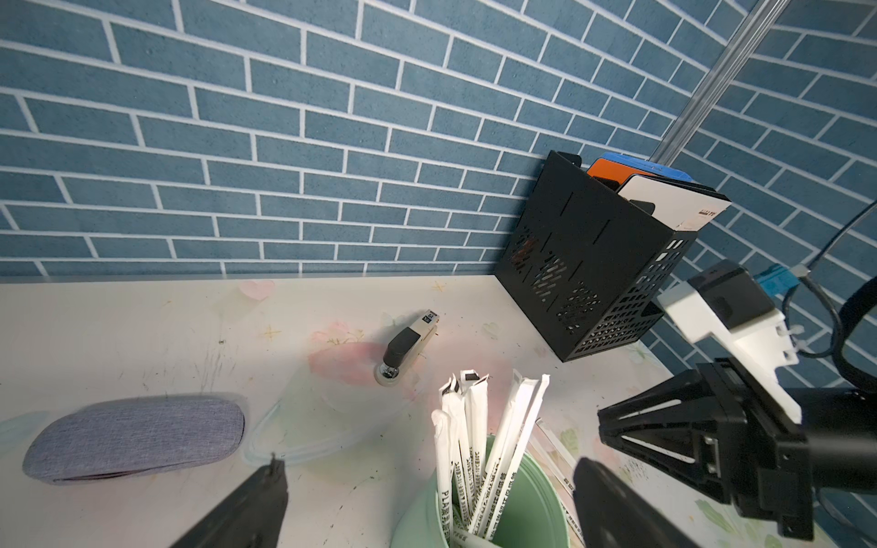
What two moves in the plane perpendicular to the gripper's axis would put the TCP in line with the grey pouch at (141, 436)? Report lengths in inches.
In the end effector's frame, pointing the fingers straight at the grey pouch at (141, 436) calls for a shift of 10.9 inches left and 6.4 inches down.
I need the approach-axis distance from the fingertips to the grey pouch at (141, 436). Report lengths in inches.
Measured along the approach axis, the fingertips are short of the grey pouch at (141, 436) by 5.7 inches.
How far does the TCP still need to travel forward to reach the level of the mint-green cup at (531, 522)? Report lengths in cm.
In the pointing direction, the distance still to close between the jaws and the mint-green cup at (531, 522) is 7.6 centimetres.
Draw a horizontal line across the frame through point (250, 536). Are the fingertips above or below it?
In the frame, the fingertips are above point (250, 536).
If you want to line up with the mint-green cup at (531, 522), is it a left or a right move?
Relative to the end effector, the mint-green cup at (531, 522) falls on the right.
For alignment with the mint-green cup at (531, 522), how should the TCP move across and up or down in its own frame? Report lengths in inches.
To line the gripper up with the mint-green cup at (531, 522) in its own frame, it should move 3.2 inches right and 6.7 inches down.
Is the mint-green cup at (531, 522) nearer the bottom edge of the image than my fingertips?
Yes.
